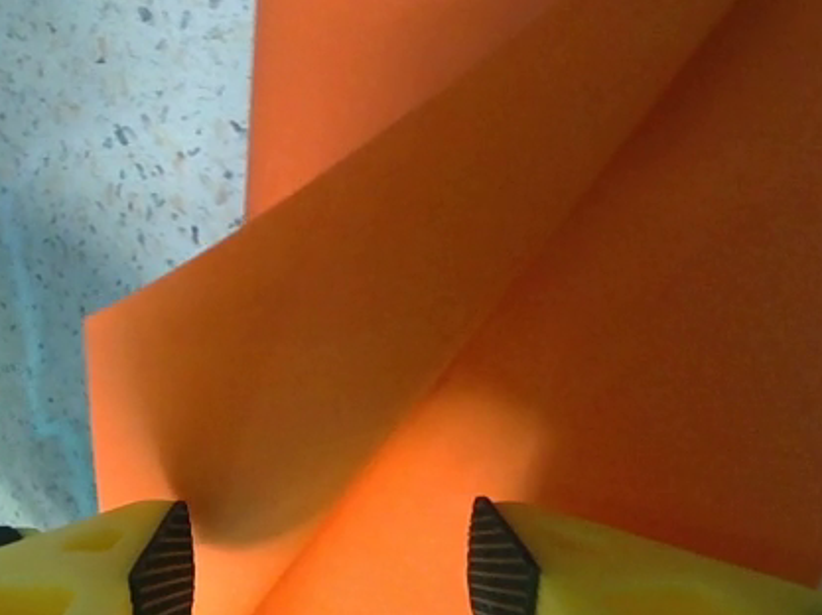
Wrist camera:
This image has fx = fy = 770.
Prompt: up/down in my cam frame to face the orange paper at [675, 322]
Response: Up

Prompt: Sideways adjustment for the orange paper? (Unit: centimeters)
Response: Right 3.7 centimetres

